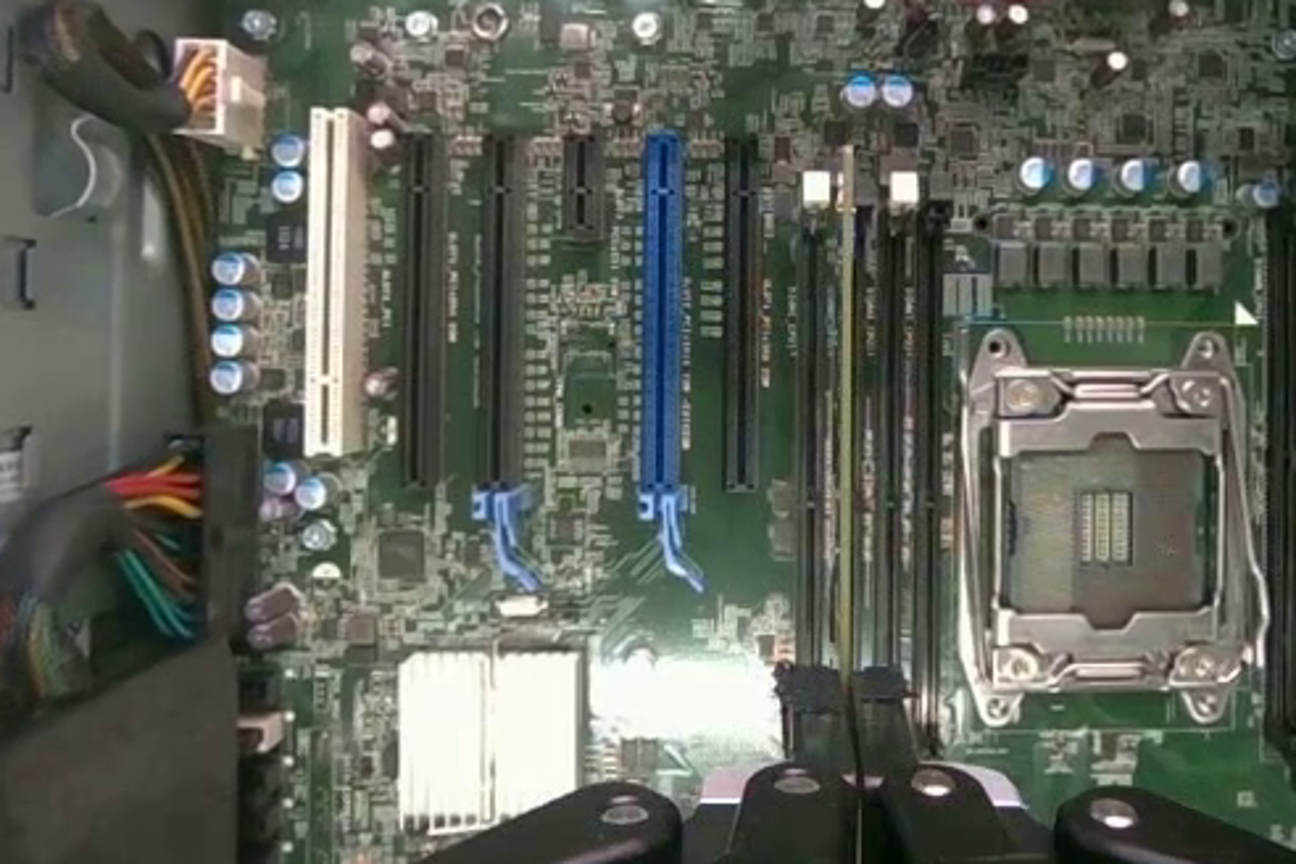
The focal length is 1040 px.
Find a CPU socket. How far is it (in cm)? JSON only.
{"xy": [1107, 554], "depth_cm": 27.0}
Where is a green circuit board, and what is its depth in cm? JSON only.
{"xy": [1102, 277], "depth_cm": 27.1}
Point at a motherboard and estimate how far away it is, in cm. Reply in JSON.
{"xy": [699, 341], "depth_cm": 26.9}
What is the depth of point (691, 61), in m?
0.27
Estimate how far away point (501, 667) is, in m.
0.26
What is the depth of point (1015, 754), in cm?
27.0
